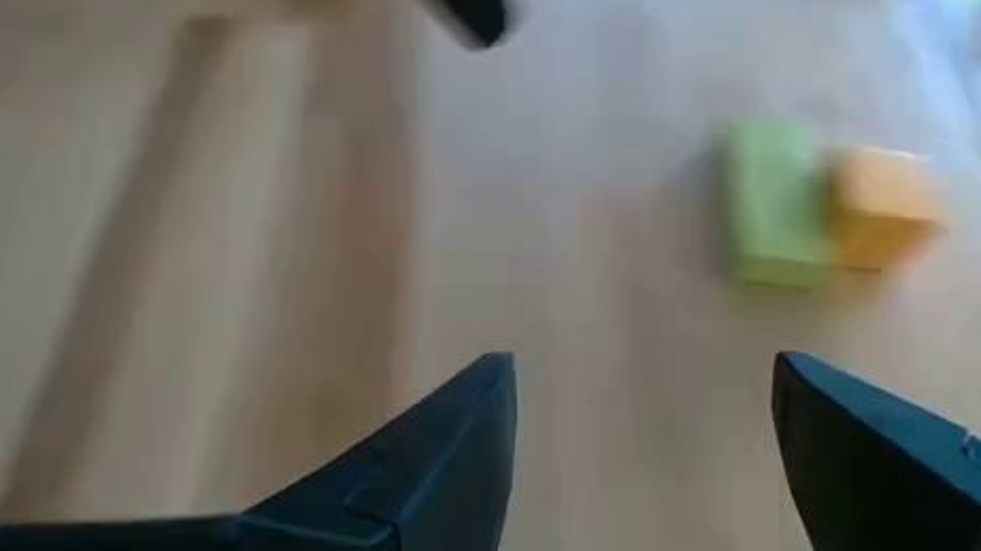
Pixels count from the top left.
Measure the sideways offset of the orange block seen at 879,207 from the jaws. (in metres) Right by 0.077 metres
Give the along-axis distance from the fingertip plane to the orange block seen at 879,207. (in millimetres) 104 millimetres
